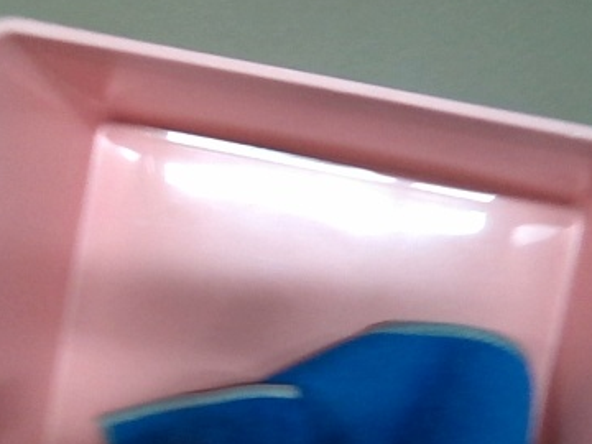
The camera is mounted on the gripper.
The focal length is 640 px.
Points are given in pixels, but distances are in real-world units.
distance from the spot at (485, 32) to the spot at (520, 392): 15.7 cm
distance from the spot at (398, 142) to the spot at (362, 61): 6.6 cm
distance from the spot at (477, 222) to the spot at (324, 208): 6.9 cm
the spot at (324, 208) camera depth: 28.7 cm
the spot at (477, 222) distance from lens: 28.8 cm
